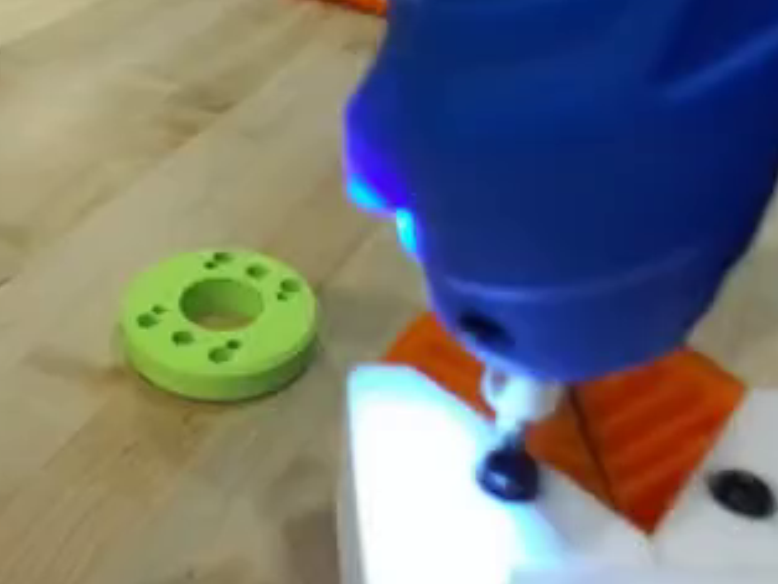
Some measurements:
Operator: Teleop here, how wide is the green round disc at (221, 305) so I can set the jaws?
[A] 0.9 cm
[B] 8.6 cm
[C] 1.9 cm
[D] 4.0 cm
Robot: B
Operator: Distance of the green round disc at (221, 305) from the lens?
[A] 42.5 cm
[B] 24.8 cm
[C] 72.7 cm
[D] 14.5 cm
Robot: A
